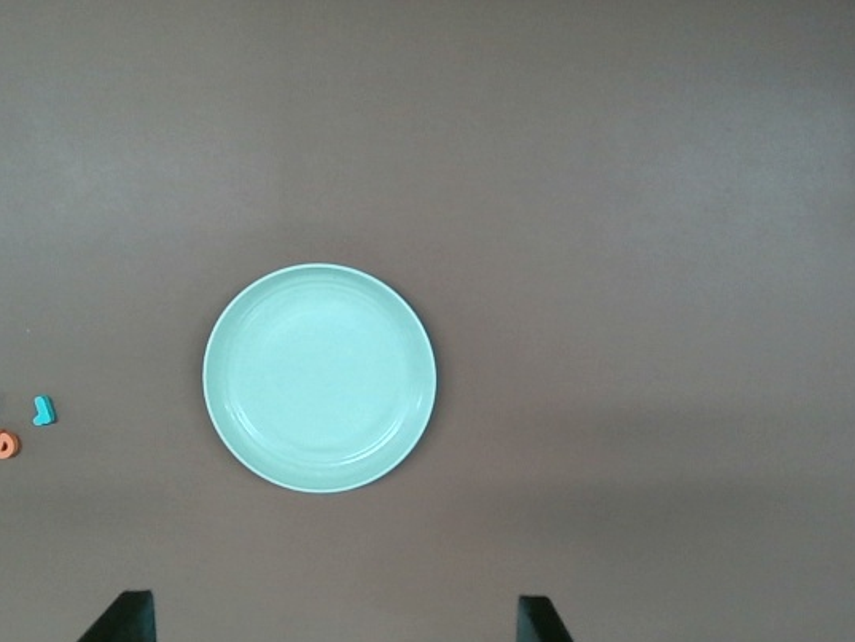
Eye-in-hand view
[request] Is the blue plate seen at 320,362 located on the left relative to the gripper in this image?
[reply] Yes
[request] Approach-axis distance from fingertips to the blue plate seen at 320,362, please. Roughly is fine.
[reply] About 39 centimeters.
